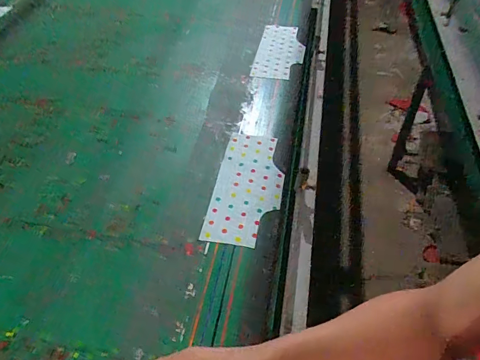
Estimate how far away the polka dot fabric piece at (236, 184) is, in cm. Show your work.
Opposite edges: (265, 136), (232, 245)
True size ≈ 23.2 cm
Size in pixels = √((265 - 232)² + (245 - 136)²) = 114 px
Focal length ≈ 360 px
Distance = focal length · true size / size in pixels = 360 · 23.2 / 114 = 73.3 cm
